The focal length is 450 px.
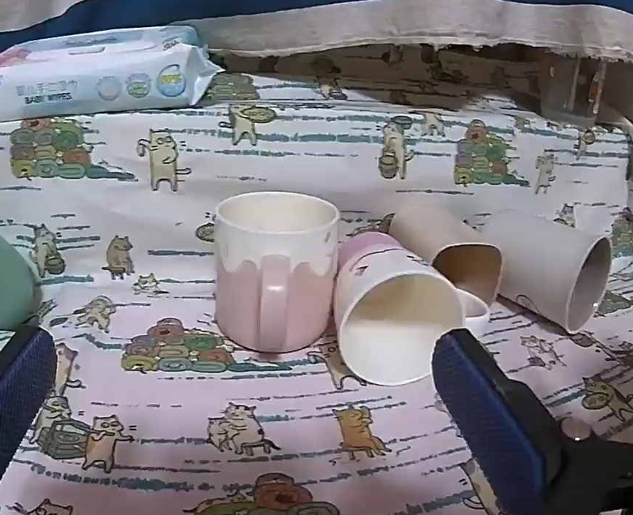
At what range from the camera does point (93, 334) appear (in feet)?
0.948

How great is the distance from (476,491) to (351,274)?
0.153 meters

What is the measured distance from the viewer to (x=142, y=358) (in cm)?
27.8

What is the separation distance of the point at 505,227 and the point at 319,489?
0.862 ft

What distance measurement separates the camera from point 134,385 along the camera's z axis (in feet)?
0.834

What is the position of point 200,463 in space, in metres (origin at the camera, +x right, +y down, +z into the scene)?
(-0.054, 0.106, 0.206)

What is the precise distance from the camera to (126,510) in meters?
0.170

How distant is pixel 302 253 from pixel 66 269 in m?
0.220

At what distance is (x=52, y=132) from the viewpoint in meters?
0.301

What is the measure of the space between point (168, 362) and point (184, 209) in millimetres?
132

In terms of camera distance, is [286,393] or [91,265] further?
[91,265]

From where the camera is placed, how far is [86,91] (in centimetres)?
29.4

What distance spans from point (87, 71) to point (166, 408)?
0.821 feet

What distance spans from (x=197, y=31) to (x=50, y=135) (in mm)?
180

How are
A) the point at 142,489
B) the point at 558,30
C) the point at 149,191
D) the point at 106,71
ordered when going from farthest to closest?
the point at 558,30 → the point at 149,191 → the point at 106,71 → the point at 142,489

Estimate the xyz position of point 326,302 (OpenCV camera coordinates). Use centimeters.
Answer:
(0.7, 3.0, 29.7)

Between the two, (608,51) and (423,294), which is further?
(608,51)

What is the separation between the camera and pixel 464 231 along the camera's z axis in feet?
1.161

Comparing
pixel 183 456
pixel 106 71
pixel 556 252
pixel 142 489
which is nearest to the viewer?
pixel 142 489

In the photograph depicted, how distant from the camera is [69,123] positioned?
303 millimetres

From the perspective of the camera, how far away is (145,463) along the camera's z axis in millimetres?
200

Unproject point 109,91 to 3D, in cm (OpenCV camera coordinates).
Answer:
(-15.7, -12.6, 30.0)
